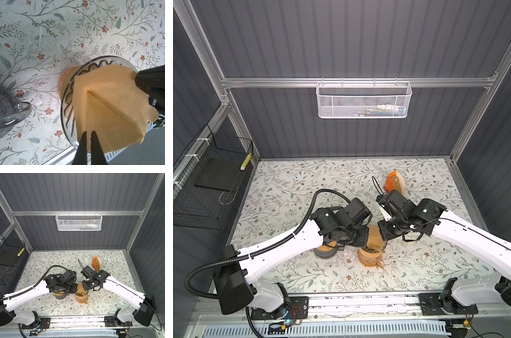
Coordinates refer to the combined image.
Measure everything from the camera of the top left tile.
- I'm trying to aim at the dripper at (68,93) — tell me the sideways and up/down shift. Report lengths in m. No need to be exact.
= left by 0.02; up by 0.04
- Along the approach axis only, how far from the fingertips to the dripper at (68,93), in m? No need to be exact.
= 0.02
